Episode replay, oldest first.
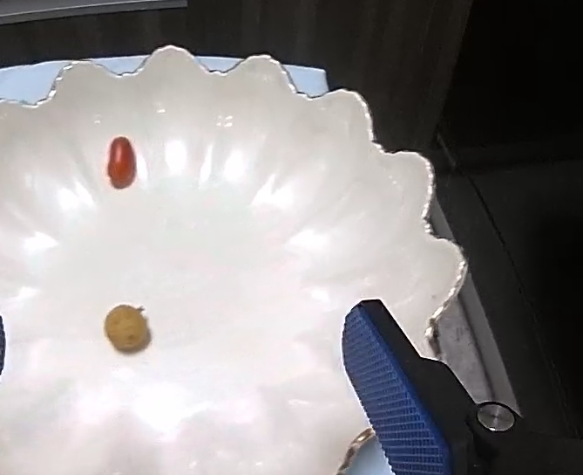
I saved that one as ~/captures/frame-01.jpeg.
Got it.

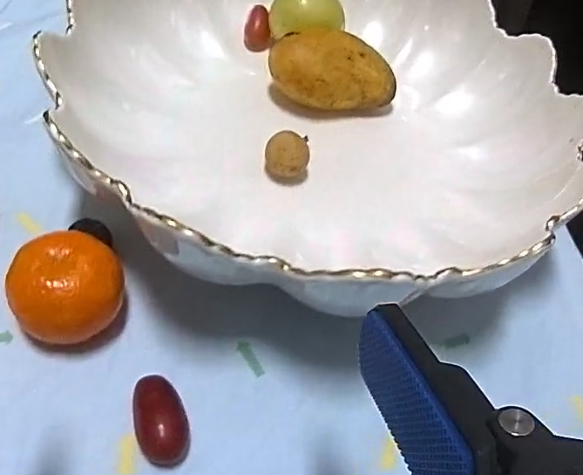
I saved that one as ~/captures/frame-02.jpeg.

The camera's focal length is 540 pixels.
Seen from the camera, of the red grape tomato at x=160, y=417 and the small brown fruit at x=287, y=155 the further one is the small brown fruit.
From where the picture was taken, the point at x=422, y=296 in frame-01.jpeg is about 10.0 inches away.
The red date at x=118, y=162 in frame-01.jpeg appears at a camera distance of 12.9 inches.
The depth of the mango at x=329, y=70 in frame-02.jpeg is 11.2 inches.
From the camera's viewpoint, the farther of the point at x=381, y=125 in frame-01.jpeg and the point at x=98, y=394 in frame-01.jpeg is the point at x=381, y=125 in frame-01.jpeg.
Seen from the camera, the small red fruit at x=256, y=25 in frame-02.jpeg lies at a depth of 13.1 inches.
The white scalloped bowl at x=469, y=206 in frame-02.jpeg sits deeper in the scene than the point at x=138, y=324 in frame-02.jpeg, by 2.4 inches.
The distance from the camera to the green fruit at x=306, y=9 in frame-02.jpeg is 12.2 inches.
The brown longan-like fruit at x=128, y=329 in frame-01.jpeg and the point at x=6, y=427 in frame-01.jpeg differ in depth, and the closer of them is the point at x=6, y=427 in frame-01.jpeg.
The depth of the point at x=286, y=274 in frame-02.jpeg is 6.6 inches.
